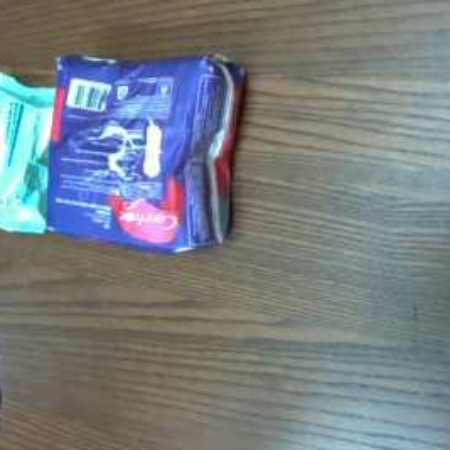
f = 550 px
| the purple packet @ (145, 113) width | 0.124 m |
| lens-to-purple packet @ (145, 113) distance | 0.347 m |
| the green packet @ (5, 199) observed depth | 0.426 m |
